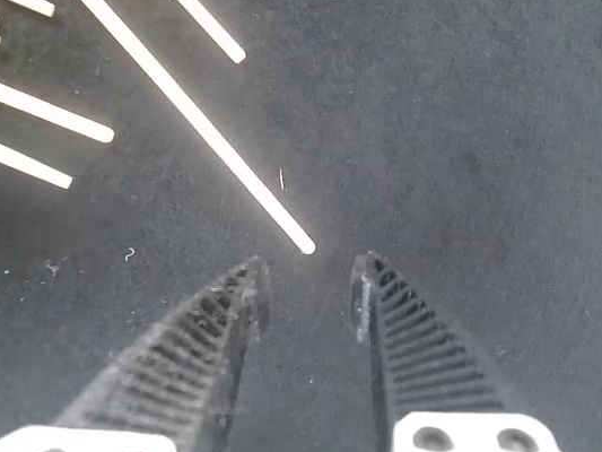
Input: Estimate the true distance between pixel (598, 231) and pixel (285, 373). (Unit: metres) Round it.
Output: Roughly 0.17 metres.
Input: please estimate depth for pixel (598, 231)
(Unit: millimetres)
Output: 249 millimetres or so.
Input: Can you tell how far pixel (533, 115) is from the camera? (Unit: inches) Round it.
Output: Close to 9 inches.
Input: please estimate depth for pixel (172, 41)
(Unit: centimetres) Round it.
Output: 19 centimetres, roughly.
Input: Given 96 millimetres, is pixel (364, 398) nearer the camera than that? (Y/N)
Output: N
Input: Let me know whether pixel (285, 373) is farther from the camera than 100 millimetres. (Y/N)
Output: Y
